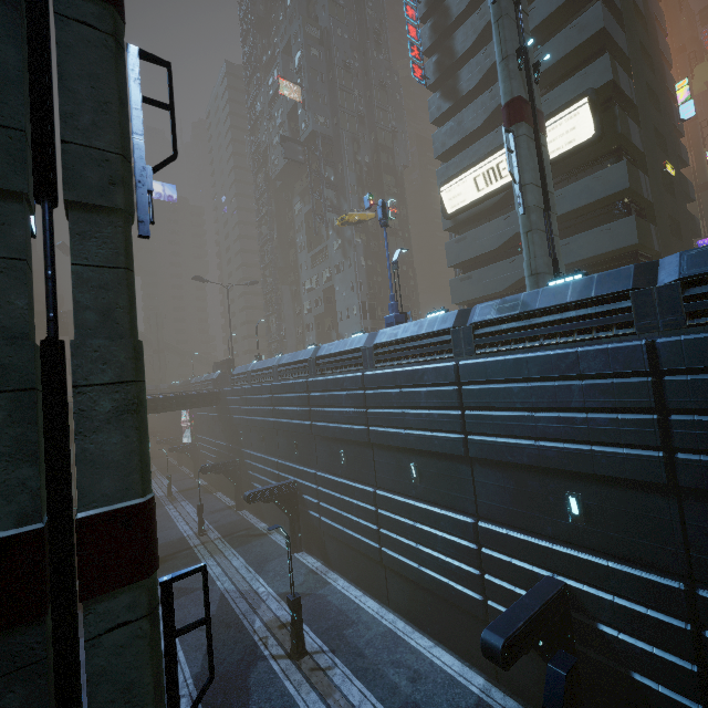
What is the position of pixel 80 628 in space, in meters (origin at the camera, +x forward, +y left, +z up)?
(18.72, 14.48, -14.54)

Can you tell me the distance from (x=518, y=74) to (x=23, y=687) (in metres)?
21.2

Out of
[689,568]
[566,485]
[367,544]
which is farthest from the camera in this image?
[367,544]

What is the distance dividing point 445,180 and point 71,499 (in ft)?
96.0

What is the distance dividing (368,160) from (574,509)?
48496 millimetres

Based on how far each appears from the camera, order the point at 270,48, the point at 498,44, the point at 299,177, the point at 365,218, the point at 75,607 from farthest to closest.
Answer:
1. the point at 270,48
2. the point at 299,177
3. the point at 365,218
4. the point at 498,44
5. the point at 75,607

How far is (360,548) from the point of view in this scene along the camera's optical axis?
19250 millimetres

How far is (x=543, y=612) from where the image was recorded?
32.2 ft

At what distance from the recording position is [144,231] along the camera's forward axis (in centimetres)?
595

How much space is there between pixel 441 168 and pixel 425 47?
10457mm

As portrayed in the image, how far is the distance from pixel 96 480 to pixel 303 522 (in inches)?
882

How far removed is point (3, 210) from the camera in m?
4.75

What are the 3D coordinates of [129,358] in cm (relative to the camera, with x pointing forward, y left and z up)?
(537, 340, -8)

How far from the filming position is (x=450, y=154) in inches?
1115

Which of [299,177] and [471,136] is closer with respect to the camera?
[471,136]

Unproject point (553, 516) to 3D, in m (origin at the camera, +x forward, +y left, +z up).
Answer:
(11.16, -6.29, -5.11)

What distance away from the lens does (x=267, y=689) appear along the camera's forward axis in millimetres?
13797

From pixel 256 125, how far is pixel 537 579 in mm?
69298

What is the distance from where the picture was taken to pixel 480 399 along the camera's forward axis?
1285 centimetres

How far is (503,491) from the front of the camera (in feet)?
41.0

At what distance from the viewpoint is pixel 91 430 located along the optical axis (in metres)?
5.00
